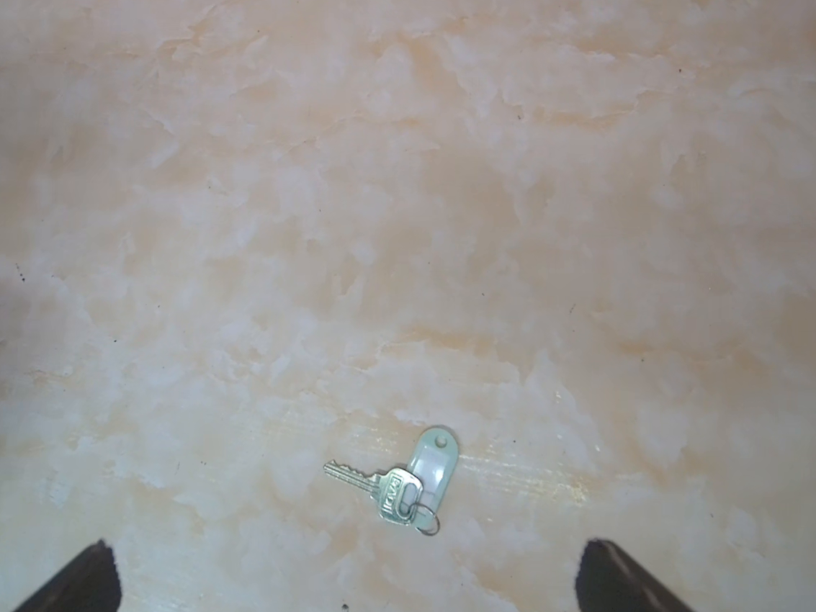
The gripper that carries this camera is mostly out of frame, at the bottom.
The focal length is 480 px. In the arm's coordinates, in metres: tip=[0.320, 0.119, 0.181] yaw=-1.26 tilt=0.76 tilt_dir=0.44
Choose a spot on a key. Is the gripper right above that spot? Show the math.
Key: at (384, 489)
Where the gripper would land: (384, 498)
Error right in the picture: about 0.000 m
Error up in the picture: about 0.004 m
Picture right, in the arm's axes = (cos(yaw), sin(yaw)) = (cos(-1.26), sin(-1.26)) = (0.306, -0.952)
Picture up, in the arm's axes = (-sin(yaw), cos(yaw)) = (0.952, 0.306)
Move = error right * picture right + error up * picture up = 0.000 * (0.306, -0.952) + 0.004 * (0.952, 0.306) = (0.004, 0.001) m
New position = tip + move = (0.320, 0.119) + (0.004, 0.001) = (0.324, 0.120) m
Length of the move = sqrt(0.004^2 + 0.001^2) = 0.004 m
Lined up (within 0.02 m)? 0.004 < 0.02, so yes
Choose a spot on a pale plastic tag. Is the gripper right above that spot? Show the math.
Pale plastic tag: at (435, 464)
Where the gripper would land: (384, 498)
Error right in the picture: about 0.027 m
Error up in the picture: about 0.016 m
Picture right, in the arm's axes = (cos(yaw), sin(yaw)) = (cos(-1.26), sin(-1.26)) = (0.306, -0.952)
Picture up, in the arm's axes = (-sin(yaw), cos(yaw)) = (0.952, 0.306)
Move = error right * picture right + error up * picture up = 0.027 * (0.306, -0.952) + 0.016 * (0.952, 0.306) = (0.023, -0.021) m
New position = tip + move = (0.320, 0.119) + (0.023, -0.021) = (0.343, 0.098) m
Length of the move = sqrt(0.023^2 + (-0.021)^2) = 0.031 m
Lined up (within 0.02 m)? 0.031 >= 0.02, so no
